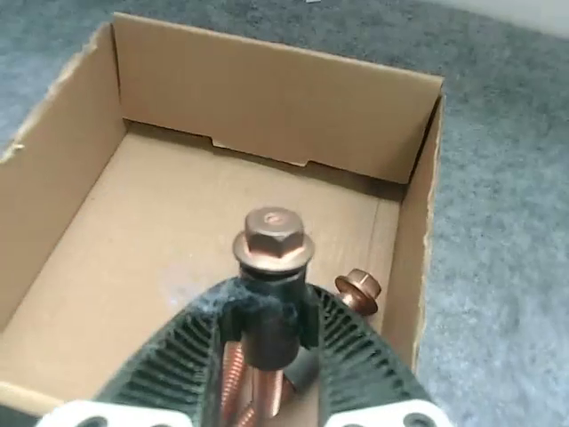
the point at (x=174, y=79) distance from viewpoint ... 19.0 cm
camera depth of the point at (x=436, y=63) ... 25.3 cm
depth excess of the point at (x=342, y=294) over the point at (x=128, y=386) ... 8.0 cm
range the point at (x=436, y=63) to the point at (x=342, y=294) ... 17.3 cm
the point at (x=396, y=292) distance from viewpoint ... 15.7 cm
